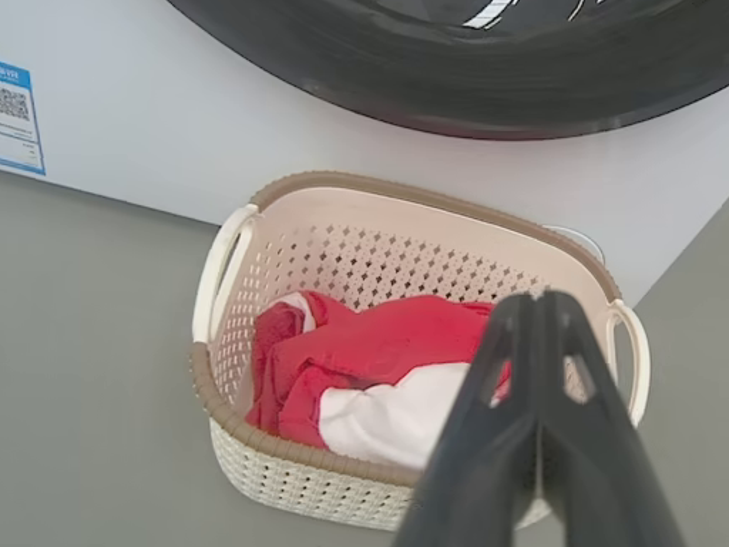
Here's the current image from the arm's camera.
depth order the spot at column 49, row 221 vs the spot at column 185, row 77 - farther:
spot at column 49, row 221
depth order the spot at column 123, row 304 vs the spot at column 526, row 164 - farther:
spot at column 123, row 304
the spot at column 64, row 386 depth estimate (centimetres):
54
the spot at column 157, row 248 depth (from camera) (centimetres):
62
